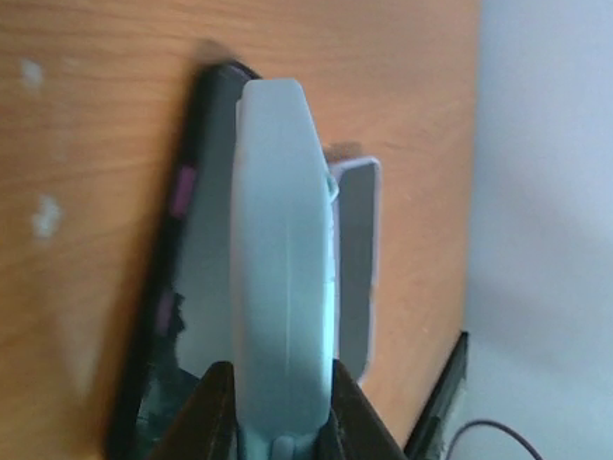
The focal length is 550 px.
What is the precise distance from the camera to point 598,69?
0.707 metres

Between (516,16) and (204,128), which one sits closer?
(204,128)

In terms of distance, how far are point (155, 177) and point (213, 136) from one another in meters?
0.025

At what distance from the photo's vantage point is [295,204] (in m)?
0.063

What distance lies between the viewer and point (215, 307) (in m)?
0.204

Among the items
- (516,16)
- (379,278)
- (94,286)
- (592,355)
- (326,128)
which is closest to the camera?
(94,286)

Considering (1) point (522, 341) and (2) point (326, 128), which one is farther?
(1) point (522, 341)

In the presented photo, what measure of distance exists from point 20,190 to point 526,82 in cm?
73.4

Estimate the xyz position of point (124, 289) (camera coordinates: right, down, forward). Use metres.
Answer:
(-0.059, 0.019, 0.176)

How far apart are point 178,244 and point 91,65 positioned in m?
0.064

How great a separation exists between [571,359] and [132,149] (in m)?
0.791

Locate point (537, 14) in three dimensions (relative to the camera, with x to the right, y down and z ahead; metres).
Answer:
(0.303, -0.282, 0.720)

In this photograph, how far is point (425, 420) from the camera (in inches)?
25.58

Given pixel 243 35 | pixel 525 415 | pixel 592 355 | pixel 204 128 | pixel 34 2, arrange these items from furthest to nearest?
pixel 525 415, pixel 592 355, pixel 243 35, pixel 204 128, pixel 34 2

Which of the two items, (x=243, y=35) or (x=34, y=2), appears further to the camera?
(x=243, y=35)

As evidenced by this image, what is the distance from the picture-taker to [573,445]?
835 mm

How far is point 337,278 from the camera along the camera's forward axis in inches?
12.34

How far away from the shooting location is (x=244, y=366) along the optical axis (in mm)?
68

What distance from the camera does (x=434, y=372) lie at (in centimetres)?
67.1

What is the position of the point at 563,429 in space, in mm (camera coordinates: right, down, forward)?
(369, 288, 835)

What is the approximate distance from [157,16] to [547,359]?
2.614ft

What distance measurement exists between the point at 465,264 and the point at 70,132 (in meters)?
0.703

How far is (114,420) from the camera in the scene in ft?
0.579
